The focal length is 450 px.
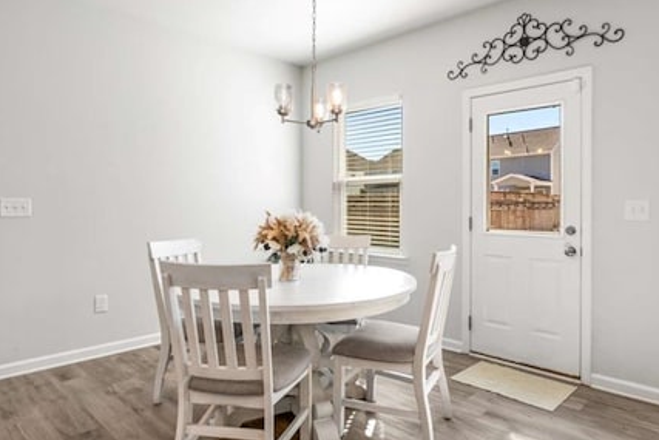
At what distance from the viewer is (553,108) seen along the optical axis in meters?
3.04

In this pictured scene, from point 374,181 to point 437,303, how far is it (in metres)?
2.34

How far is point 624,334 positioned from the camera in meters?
2.77

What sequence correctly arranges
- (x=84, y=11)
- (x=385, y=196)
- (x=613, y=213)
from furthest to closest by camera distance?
(x=385, y=196) → (x=84, y=11) → (x=613, y=213)

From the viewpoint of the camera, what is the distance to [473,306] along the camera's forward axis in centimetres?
354

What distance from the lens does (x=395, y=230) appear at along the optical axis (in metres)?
4.18

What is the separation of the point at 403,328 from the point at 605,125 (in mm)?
1864

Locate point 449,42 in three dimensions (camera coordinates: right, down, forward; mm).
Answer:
(1005, -1476, 3614)

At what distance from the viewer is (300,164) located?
5.01 metres

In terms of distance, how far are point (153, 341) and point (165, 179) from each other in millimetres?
1386

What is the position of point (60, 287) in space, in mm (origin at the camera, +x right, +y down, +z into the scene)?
(-1983, 497, 3484)

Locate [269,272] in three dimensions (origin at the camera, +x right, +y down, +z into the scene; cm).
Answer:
(-22, 19, 170)

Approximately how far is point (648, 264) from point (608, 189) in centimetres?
52

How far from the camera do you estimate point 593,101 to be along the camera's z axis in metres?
2.85

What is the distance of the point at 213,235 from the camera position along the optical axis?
4.32 meters

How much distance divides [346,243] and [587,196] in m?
1.70

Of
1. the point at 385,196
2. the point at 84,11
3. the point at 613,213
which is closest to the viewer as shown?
the point at 613,213

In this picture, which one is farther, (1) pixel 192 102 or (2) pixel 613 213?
(1) pixel 192 102

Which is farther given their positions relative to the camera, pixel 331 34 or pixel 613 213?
pixel 331 34

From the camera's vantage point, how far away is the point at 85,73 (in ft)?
11.6

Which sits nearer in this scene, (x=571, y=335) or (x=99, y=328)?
(x=571, y=335)

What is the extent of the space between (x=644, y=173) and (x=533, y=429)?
5.48ft

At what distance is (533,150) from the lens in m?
3.16
